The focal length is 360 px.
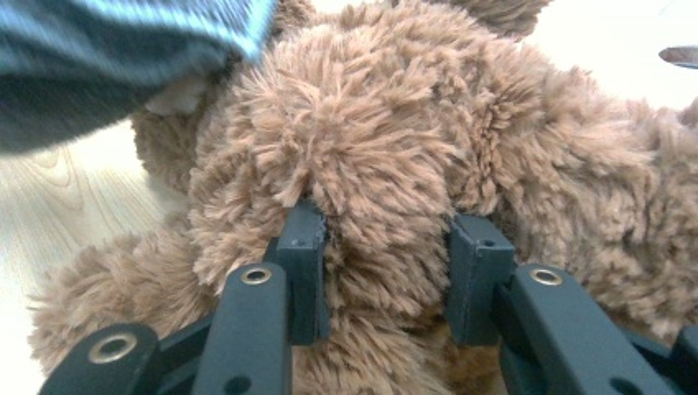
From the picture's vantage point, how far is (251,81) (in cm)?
10.5

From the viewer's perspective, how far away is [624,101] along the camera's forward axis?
0.318ft

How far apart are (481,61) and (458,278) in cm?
5.7

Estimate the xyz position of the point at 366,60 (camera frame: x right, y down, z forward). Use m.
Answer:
(0.005, -0.036, 0.093)

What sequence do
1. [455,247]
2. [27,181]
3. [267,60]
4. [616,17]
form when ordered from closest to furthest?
1. [455,247]
2. [267,60]
3. [27,181]
4. [616,17]

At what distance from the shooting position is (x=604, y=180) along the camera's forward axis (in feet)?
0.28

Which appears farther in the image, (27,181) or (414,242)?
(27,181)

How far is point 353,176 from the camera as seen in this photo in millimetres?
86

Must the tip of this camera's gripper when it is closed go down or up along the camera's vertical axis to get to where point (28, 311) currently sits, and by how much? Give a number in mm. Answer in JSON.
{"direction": "down", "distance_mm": 53}

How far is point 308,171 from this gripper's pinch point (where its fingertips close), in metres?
0.03

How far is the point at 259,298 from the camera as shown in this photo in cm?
6.3

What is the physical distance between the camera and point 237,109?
0.11 metres

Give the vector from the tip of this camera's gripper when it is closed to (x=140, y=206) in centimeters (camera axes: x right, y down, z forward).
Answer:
(-14.7, 0.0, 12.4)

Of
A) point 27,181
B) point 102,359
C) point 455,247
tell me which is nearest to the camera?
point 102,359

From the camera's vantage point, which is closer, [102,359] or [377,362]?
[102,359]

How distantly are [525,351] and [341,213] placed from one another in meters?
0.05

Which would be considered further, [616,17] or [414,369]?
[616,17]

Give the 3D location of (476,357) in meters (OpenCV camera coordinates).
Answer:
(0.032, 0.040, 0.088)

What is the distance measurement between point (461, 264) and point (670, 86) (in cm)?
29.3

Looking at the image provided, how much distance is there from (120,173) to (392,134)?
0.25 metres

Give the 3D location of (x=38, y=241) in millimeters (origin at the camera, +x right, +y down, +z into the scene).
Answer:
(-195, 28, 224)

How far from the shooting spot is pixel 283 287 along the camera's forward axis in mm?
66

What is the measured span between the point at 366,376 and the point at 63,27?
0.15 metres

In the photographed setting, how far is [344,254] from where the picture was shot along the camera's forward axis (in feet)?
0.28

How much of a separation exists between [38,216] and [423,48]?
0.28 m

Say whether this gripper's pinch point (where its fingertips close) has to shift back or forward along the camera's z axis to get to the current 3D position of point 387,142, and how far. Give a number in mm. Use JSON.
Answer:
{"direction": "back", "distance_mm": 25}

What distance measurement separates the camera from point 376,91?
91 millimetres
